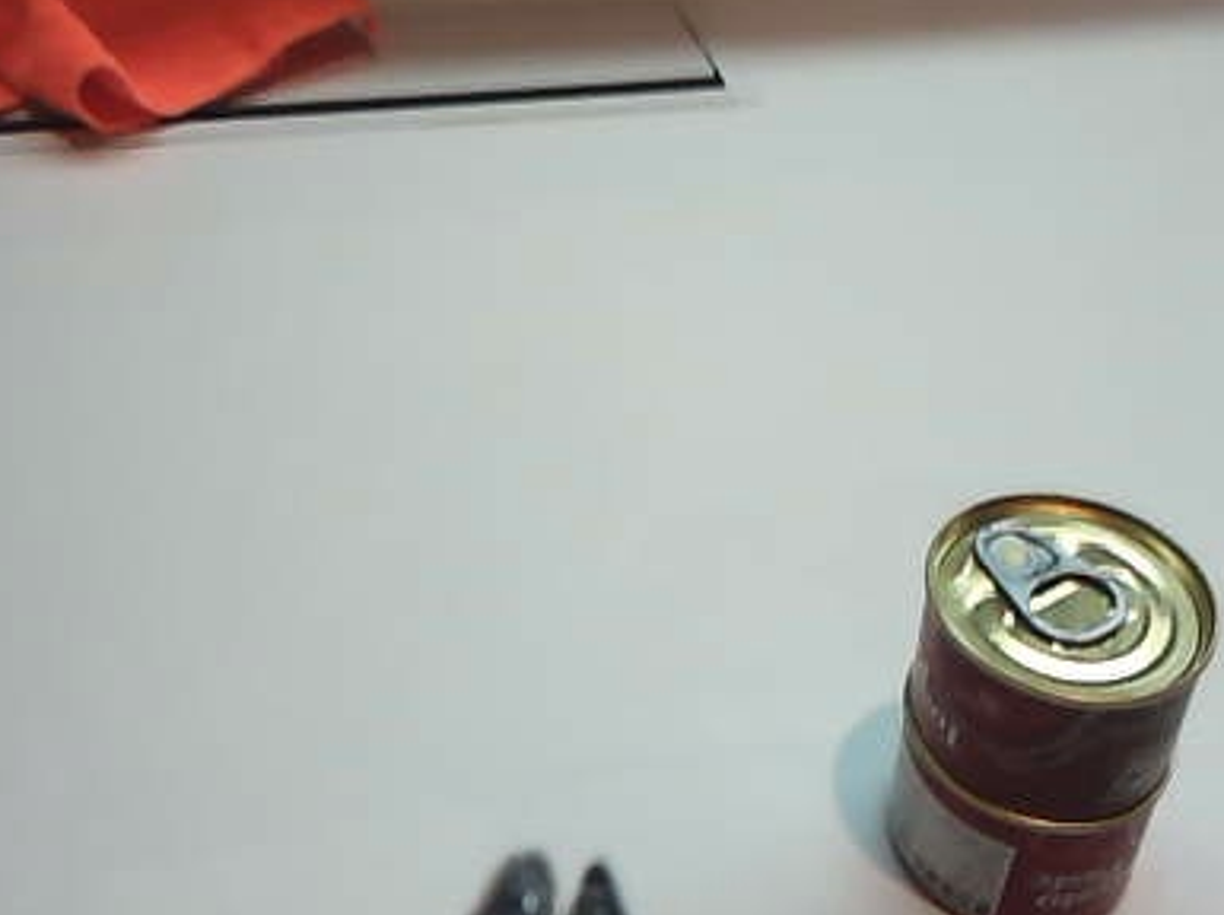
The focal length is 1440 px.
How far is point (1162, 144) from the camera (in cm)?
58.9
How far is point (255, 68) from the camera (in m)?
0.583
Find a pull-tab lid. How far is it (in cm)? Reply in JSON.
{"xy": [1060, 592], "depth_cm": 26.4}
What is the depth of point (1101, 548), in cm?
27.2
